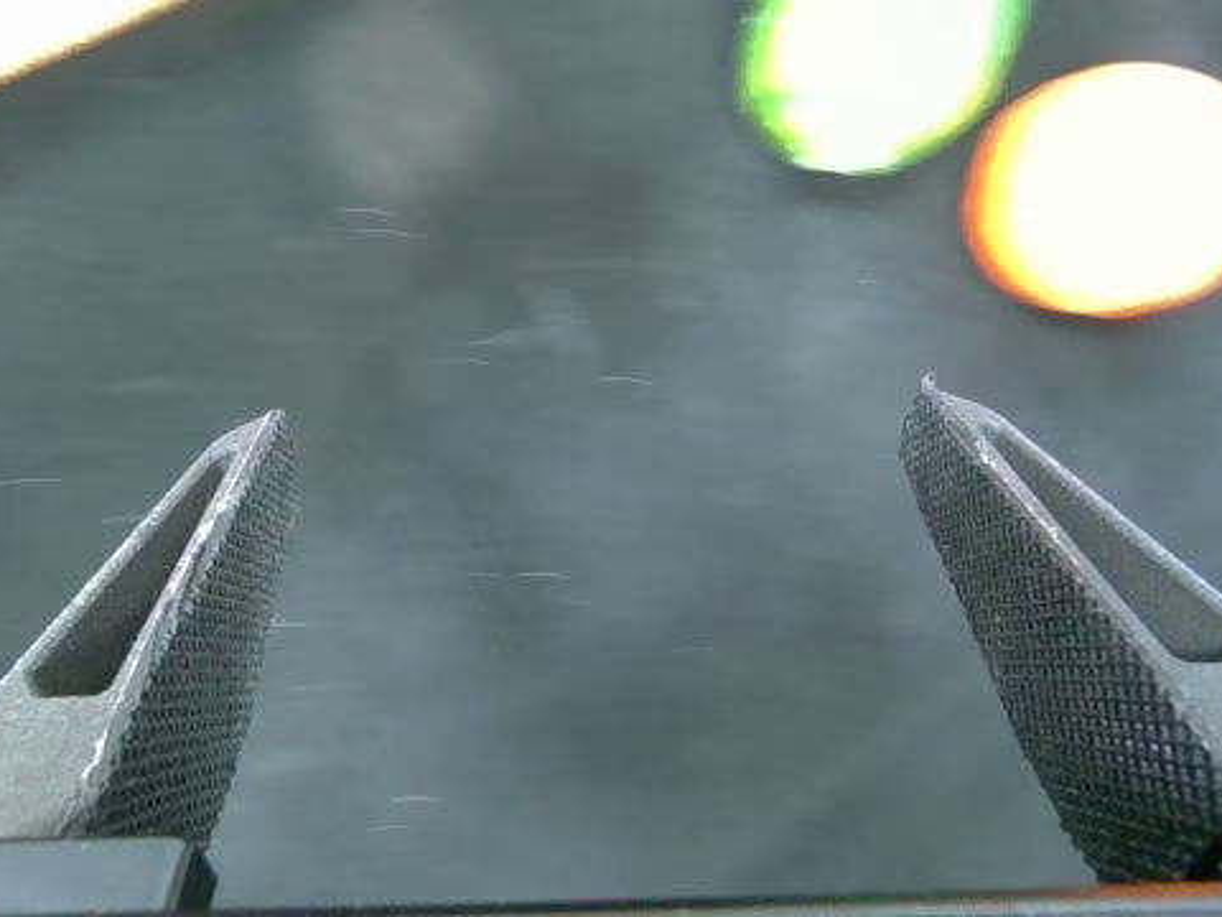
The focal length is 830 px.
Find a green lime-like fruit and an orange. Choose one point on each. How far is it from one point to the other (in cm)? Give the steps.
Green lime-like fruit: at (869, 75), depth ≈ 22.0 cm
Orange: at (1123, 174), depth ≈ 24.1 cm
Difference in the image plane ≈ 8.6 cm
Depth difference = 24.1 − 22.0 = 2.1 cm
Total distance = √(difference in the image plane² + depth difference²) = √(8.6² + 2.1²) = 8.9 cm
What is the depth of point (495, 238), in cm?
24.0
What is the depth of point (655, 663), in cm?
24.8
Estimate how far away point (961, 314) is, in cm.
28.2
